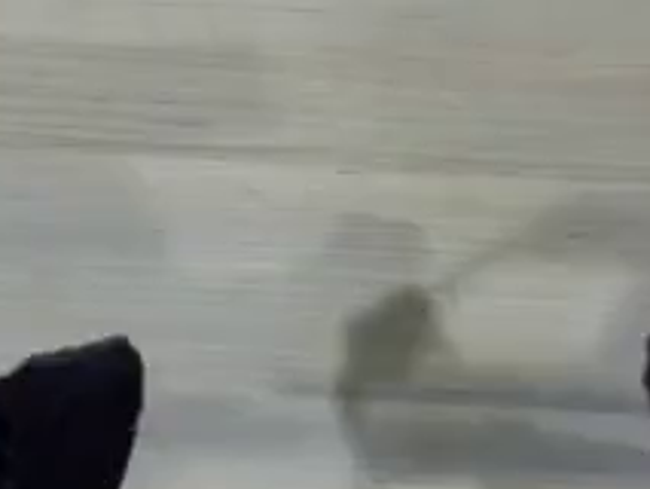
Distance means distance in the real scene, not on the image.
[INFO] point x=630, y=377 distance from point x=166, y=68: 21.6 cm
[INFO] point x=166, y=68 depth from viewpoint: 44.5 cm
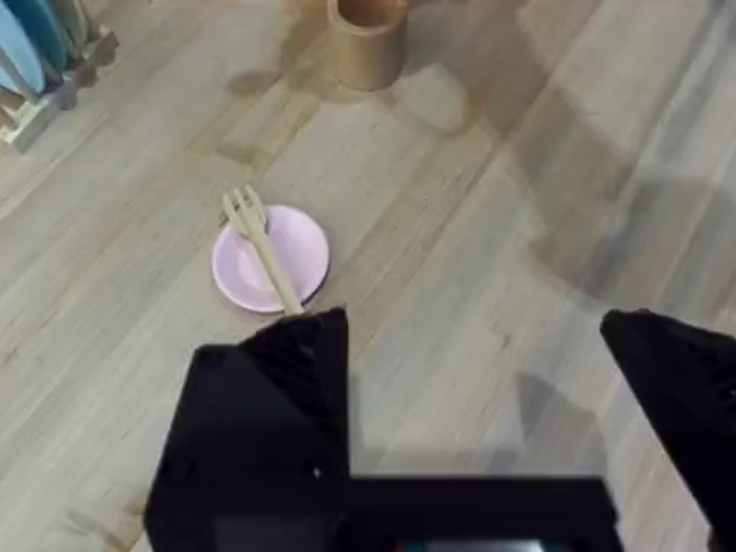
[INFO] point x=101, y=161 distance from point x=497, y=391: 33.2 cm
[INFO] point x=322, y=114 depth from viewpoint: 43.8 cm
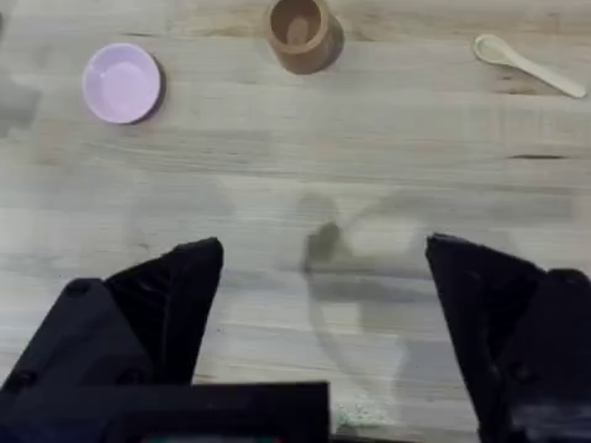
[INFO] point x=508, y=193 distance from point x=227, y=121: 27.8 cm
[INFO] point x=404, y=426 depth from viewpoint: 42.7 cm
